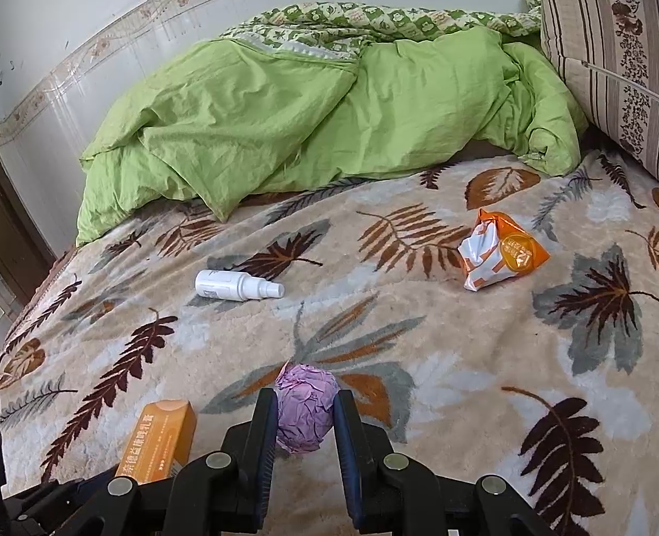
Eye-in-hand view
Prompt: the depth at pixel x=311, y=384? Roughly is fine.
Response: The depth is 5 inches.

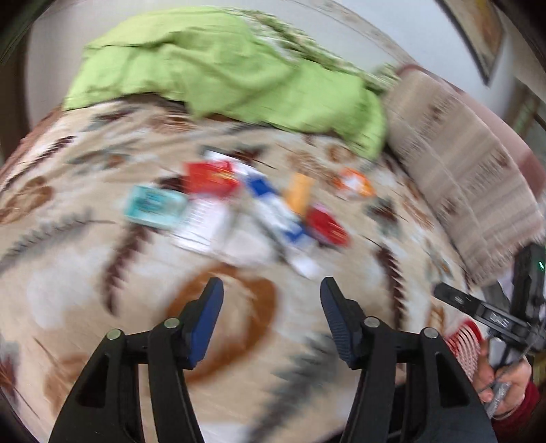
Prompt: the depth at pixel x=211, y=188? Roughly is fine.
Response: The depth is 10 inches.

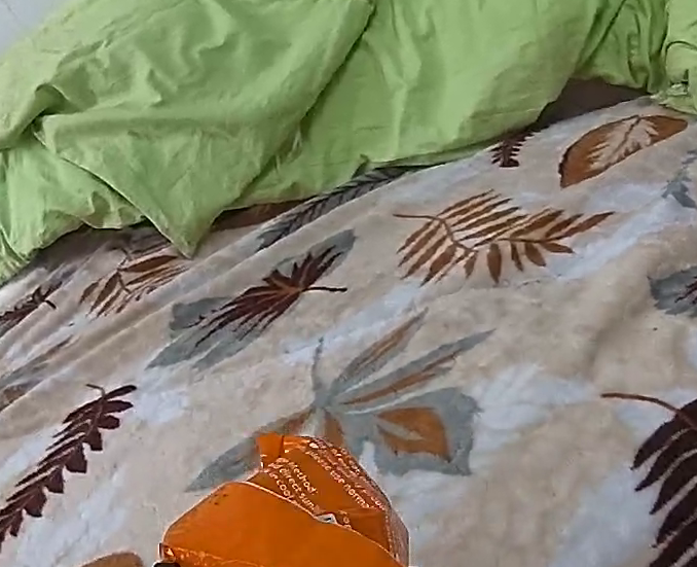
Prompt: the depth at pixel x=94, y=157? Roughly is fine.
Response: The depth is 24 inches.

